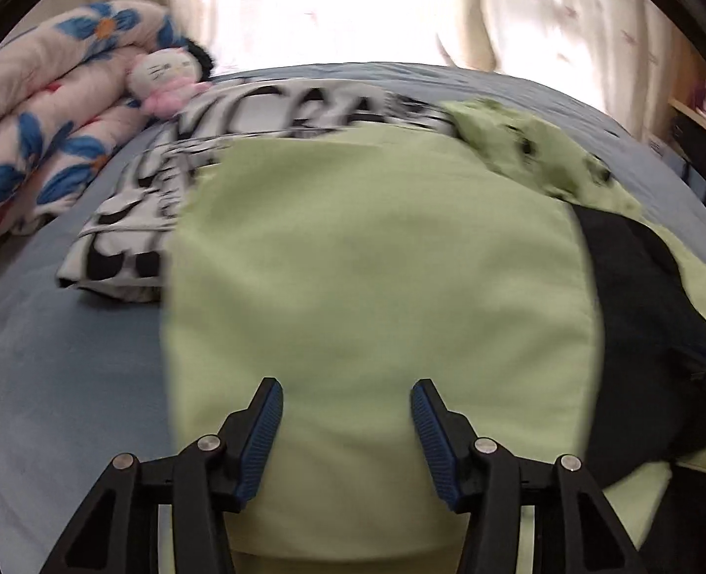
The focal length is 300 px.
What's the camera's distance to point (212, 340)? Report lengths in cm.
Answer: 11.0 centimetres or so.
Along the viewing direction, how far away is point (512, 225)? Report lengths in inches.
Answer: Maybe 5.7 inches.
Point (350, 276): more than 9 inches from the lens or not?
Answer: nope
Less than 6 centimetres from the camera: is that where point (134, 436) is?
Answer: nope
